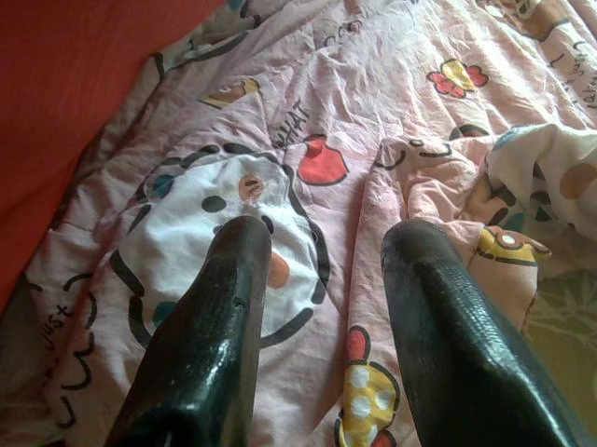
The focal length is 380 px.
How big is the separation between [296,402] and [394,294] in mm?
215

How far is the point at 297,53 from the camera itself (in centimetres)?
47.6

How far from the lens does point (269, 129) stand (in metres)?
0.385

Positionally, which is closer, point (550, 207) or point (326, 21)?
point (550, 207)

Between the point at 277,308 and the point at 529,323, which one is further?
the point at 529,323

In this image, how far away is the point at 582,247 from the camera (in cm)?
31.6

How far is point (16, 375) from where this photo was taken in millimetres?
330

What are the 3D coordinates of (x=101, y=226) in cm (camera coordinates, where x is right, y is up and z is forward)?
(-17.7, -0.2, 33.7)

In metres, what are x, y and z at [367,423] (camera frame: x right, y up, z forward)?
(0.046, -0.135, 0.255)

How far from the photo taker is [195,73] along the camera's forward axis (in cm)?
45.6

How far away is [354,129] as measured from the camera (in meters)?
0.426

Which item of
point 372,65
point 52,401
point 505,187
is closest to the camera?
point 52,401

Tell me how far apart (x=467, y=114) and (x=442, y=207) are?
0.222 metres

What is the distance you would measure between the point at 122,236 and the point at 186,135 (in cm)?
12.0

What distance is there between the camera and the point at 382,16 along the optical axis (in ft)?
1.690

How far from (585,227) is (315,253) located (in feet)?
0.714

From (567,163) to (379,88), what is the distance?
23.6cm

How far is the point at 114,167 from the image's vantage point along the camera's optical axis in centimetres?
36.6

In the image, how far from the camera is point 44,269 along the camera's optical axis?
0.316 metres

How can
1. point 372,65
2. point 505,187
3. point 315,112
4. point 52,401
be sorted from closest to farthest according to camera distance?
1. point 52,401
2. point 505,187
3. point 315,112
4. point 372,65

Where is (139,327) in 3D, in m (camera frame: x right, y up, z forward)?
(-0.120, -0.078, 0.284)

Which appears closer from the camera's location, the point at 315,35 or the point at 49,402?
the point at 49,402

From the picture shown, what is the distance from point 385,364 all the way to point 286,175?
0.623ft
